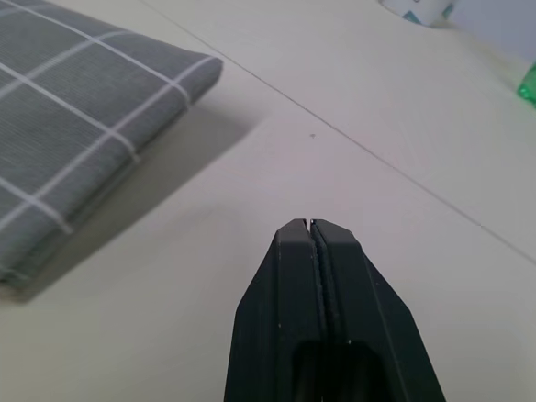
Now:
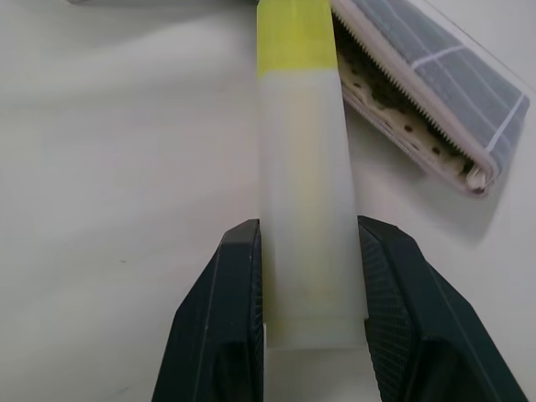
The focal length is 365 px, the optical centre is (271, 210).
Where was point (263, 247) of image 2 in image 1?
moved
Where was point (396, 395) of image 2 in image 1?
on the gripper
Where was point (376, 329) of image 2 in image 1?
on the gripper
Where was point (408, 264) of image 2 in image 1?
on the gripper
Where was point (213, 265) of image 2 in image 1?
on the gripper
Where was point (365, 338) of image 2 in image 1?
on the gripper
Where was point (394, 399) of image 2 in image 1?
on the gripper
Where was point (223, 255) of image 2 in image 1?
on the gripper
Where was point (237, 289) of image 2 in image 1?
on the gripper
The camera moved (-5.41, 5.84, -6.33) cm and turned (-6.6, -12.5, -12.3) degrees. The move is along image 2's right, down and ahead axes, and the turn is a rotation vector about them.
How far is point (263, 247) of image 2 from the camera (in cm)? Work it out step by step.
Match in image 1: it moved, so can't triangulate
Depth by eye ≈ 8.5 cm
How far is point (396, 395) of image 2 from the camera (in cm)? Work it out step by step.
Match in image 1: it moves with the camera, so can't triangulate
Depth by eye ≈ 6.5 cm
